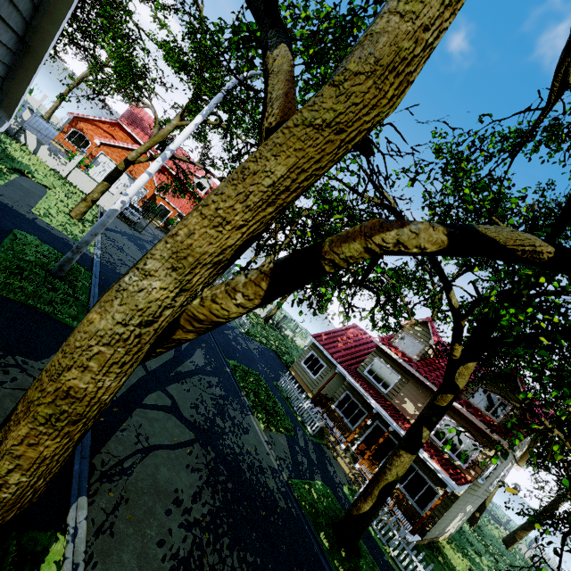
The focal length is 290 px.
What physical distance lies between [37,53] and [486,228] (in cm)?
745

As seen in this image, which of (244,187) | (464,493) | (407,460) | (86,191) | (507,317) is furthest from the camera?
(86,191)

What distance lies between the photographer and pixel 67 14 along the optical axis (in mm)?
4445

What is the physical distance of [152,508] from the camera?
554 centimetres

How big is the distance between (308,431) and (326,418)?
208cm

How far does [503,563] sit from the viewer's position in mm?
23719

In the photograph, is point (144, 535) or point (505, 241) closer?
point (505, 241)

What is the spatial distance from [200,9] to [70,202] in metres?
12.6

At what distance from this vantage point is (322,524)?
30.7 ft

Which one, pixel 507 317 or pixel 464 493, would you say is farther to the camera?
pixel 464 493

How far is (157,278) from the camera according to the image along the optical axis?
6.33 feet

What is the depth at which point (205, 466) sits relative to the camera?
298 inches

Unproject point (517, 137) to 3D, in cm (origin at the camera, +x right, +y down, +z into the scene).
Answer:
(770, -489, 946)

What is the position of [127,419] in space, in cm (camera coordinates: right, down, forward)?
(-382, 324, 688)

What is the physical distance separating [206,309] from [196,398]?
8.95m

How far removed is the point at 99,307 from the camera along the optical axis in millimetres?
1943

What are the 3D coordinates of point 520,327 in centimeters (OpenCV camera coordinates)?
(422, 76, 513)

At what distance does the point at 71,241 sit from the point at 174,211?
2473 centimetres

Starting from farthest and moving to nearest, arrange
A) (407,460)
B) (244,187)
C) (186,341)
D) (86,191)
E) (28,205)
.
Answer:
(86,191) > (28,205) > (407,460) > (186,341) > (244,187)

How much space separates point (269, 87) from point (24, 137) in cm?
2482

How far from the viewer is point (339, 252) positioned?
90.4 inches

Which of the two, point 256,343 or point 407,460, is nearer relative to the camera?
point 407,460

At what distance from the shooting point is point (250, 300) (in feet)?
7.47
